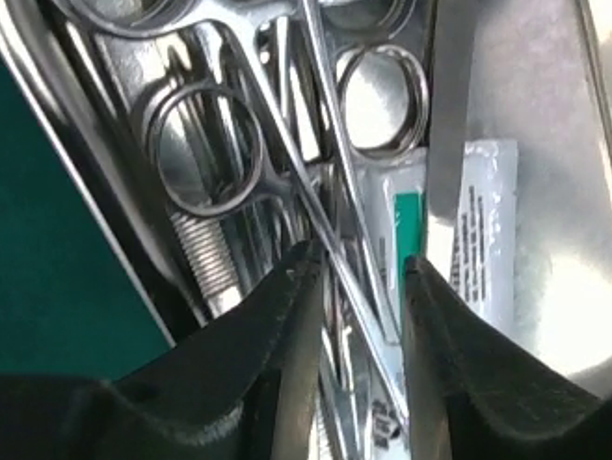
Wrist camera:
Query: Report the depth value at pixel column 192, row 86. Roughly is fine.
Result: 6 in
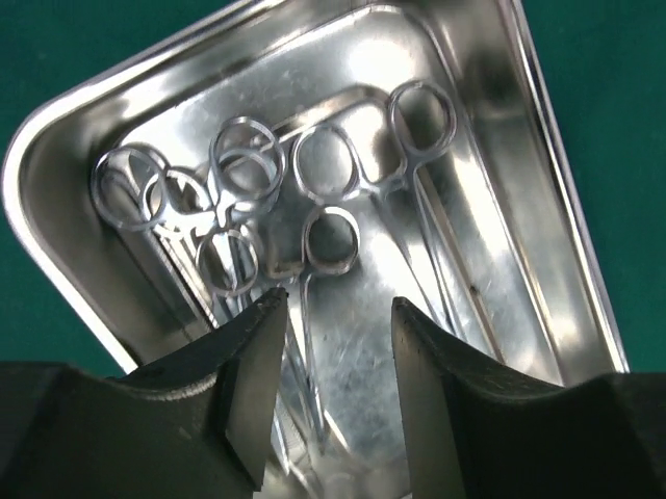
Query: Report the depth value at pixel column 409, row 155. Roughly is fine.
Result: 7 in
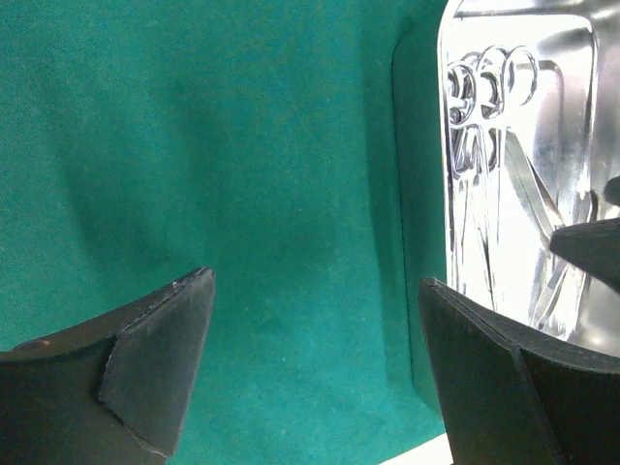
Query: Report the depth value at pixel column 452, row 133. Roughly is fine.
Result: 8 in
